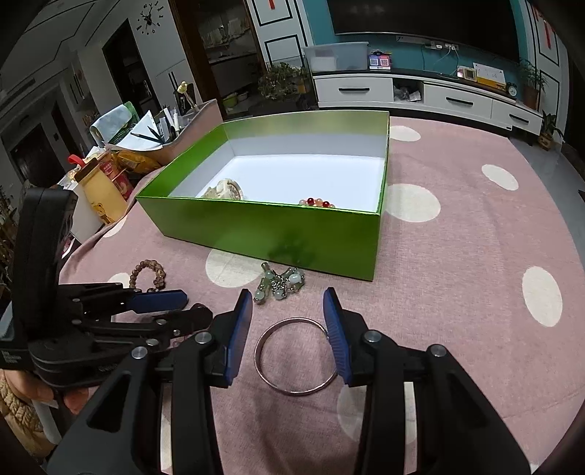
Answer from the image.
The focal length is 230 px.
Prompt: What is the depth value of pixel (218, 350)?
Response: About 2.9 in.

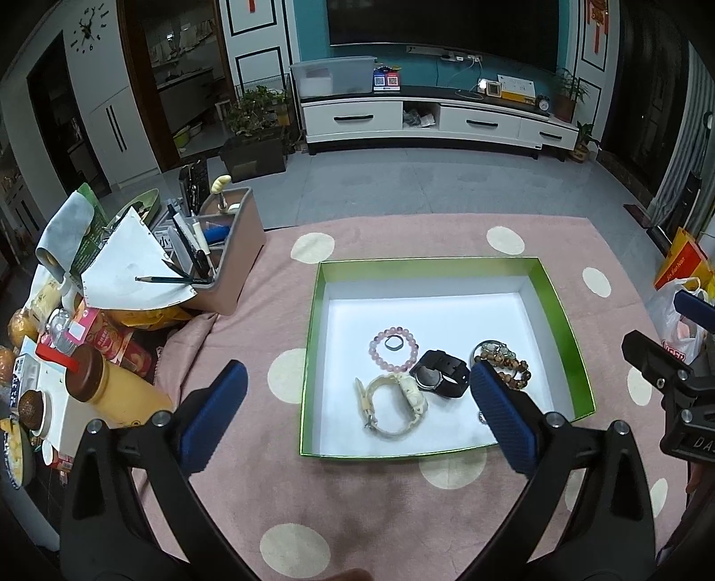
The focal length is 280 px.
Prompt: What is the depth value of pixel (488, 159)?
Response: About 61.7 in.

